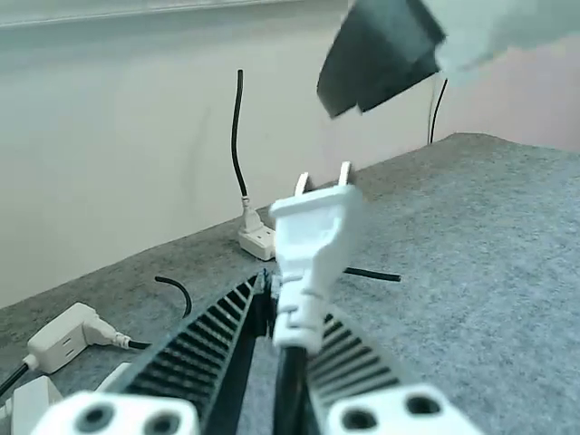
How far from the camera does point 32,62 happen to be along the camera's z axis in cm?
36.7

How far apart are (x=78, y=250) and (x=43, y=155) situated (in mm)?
107

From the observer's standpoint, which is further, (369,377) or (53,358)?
(53,358)

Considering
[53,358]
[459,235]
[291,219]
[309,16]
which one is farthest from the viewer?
[309,16]

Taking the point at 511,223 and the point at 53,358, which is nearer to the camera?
the point at 53,358

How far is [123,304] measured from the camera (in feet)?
1.273

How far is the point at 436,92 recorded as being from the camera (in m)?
0.709

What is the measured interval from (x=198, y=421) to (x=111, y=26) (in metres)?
0.418

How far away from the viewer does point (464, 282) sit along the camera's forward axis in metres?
0.353

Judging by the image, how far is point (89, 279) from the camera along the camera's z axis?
17.56 inches

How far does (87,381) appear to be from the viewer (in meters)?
0.307

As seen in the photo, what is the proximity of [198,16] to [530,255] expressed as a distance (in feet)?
1.342

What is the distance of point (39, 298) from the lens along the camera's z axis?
1.381 feet

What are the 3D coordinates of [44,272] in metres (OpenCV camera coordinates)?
(-0.256, 0.056, 0.431)

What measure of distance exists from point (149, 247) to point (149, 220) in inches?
1.36

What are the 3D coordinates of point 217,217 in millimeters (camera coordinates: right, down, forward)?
(-95, -1, 536)

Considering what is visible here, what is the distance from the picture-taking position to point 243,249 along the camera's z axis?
1.537 ft

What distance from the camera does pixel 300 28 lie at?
519 mm

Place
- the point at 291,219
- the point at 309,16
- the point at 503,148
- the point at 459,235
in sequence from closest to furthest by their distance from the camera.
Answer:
the point at 291,219, the point at 459,235, the point at 309,16, the point at 503,148

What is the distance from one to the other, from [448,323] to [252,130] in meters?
0.335

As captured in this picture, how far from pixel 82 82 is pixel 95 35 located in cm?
4.5

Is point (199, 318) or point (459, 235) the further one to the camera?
point (459, 235)

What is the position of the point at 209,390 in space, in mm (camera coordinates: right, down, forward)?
(-16, 35, 85)
